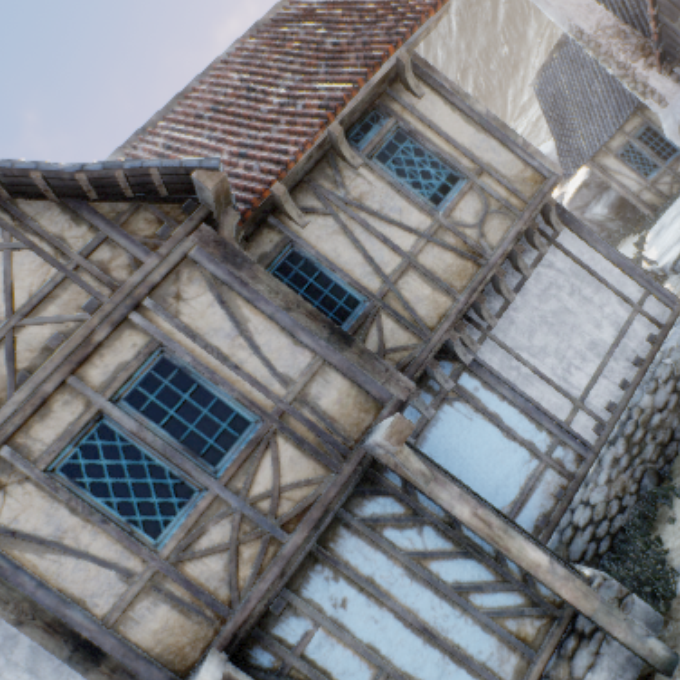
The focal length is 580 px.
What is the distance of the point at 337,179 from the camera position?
8.26 meters

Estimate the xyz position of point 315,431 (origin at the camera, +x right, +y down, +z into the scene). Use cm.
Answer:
(-22, 98, 627)

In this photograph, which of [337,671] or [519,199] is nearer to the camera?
[337,671]

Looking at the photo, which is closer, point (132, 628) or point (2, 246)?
point (132, 628)

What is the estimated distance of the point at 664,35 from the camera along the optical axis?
13.1 m

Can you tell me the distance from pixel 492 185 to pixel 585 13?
871 cm

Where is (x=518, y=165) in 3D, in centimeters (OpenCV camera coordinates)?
(277, -269, 863)

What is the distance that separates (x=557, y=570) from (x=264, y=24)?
10395mm

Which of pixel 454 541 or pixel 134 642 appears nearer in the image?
pixel 134 642

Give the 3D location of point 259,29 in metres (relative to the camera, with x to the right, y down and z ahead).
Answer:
(-1.38, -5.67, 10.94)

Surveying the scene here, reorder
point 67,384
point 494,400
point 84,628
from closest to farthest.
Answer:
point 84,628
point 67,384
point 494,400

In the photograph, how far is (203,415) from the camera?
6256 millimetres

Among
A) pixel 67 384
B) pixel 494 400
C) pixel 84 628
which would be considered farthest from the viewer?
pixel 494 400

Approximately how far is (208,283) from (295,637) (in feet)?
12.6

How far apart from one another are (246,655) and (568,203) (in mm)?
21113

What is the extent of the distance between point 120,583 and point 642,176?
18.0m

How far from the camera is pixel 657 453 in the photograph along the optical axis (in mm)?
8172

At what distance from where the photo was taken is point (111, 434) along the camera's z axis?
6140 mm

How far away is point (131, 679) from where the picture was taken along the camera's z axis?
5.66 m

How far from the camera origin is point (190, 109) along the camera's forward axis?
10233 millimetres

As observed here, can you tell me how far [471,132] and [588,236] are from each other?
2.57 m

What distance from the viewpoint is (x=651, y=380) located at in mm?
8459

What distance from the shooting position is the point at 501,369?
27.8 feet
